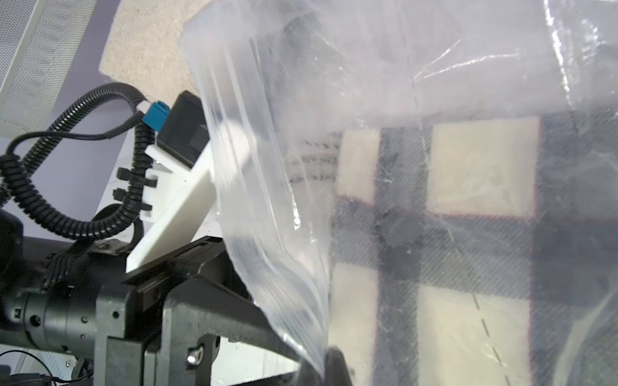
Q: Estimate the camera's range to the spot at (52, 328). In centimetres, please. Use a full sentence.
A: The spot at (52, 328) appears at a camera distance of 15.0 cm.
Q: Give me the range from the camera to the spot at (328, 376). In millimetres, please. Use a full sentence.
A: The estimated depth of the spot at (328, 376) from the camera is 79 mm.
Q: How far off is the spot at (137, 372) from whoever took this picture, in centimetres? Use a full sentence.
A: The spot at (137, 372) appears at a camera distance of 12.3 cm.
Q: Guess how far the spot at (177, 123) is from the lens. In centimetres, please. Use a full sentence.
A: The z-distance from the camera to the spot at (177, 123) is 16.1 cm.
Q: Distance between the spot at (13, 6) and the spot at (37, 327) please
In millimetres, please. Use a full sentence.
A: In the real scene, the spot at (13, 6) and the spot at (37, 327) are separated by 538 mm, point to point.
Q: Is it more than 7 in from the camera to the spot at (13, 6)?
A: yes
